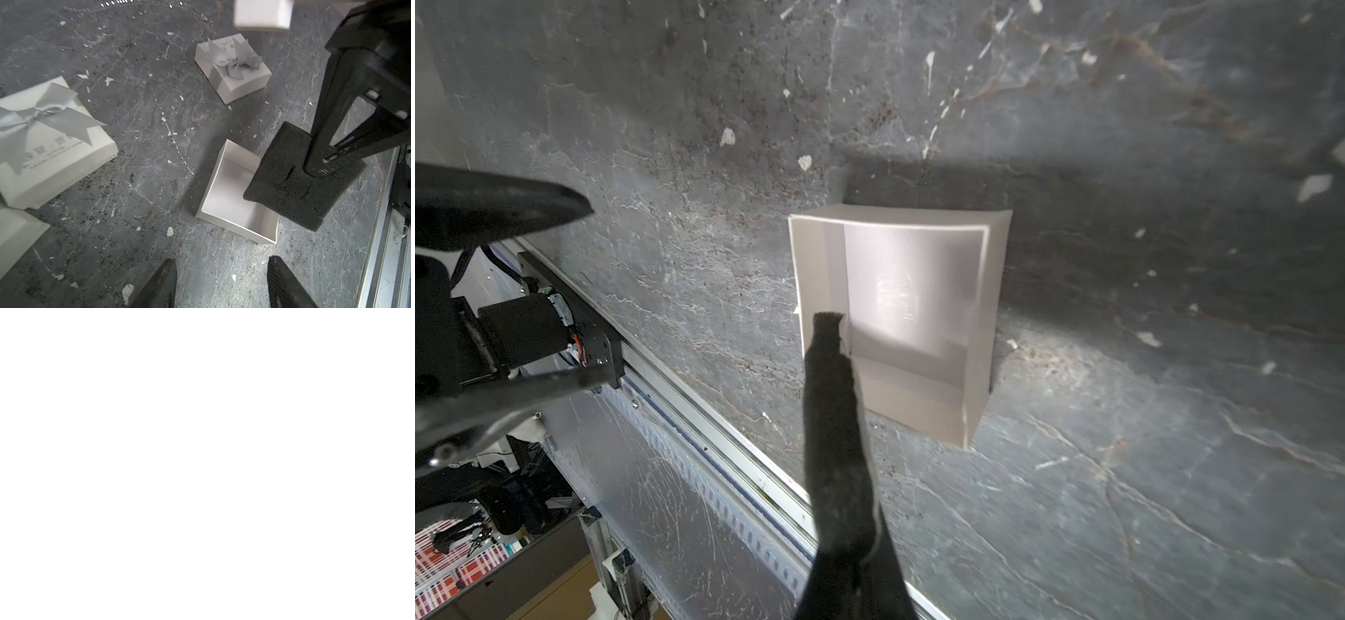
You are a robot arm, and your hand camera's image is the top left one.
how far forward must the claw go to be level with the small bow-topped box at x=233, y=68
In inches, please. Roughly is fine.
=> 8in.
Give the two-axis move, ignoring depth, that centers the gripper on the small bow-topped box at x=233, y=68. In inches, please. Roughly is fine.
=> 1in to the right, 3in up.
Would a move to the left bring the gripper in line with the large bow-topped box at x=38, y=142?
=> Yes.
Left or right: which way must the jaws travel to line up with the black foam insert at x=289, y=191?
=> Right.
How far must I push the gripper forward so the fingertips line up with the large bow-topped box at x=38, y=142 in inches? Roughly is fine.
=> 3in.
